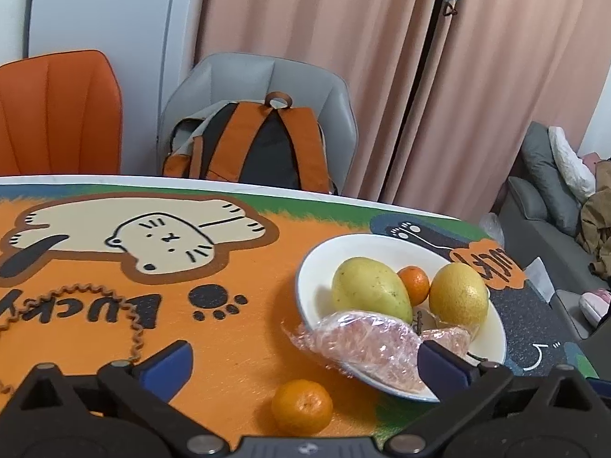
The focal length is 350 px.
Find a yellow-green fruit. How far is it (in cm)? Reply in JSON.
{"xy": [365, 283], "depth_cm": 27.0}
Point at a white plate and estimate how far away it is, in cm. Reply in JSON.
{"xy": [316, 271], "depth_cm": 31.0}
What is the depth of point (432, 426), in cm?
6.5
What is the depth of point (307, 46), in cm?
125.1
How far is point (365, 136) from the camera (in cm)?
154.1
